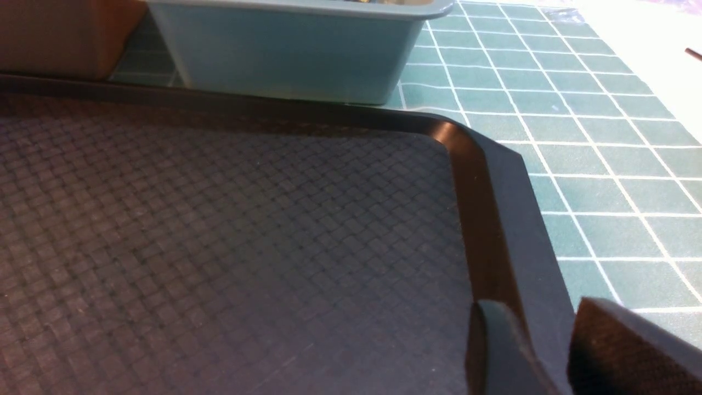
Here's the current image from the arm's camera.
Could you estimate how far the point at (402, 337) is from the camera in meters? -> 0.248
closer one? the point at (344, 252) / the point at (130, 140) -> point at (344, 252)
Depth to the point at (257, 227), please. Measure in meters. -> 0.294
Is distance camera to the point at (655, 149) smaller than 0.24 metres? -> no
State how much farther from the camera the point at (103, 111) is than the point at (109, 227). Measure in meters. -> 0.081
